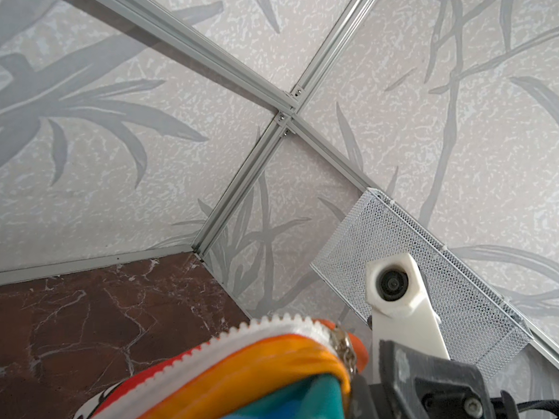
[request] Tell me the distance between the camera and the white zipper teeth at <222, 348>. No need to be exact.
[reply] 9 cm
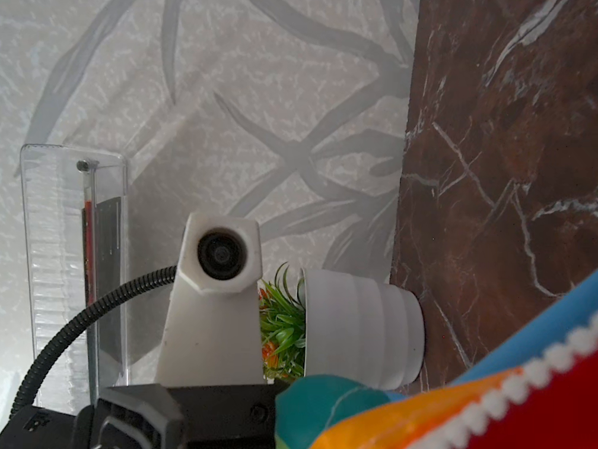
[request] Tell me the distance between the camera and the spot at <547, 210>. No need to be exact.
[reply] 21 cm
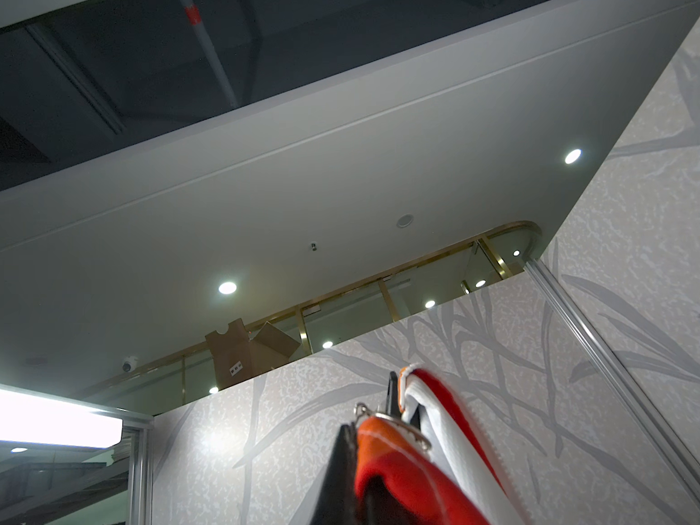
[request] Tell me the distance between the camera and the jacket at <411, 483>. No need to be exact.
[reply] 8 cm
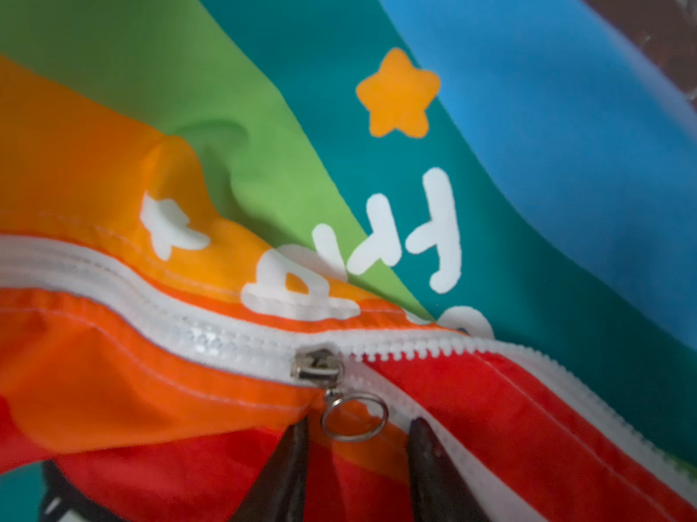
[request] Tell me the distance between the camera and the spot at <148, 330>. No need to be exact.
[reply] 9 cm
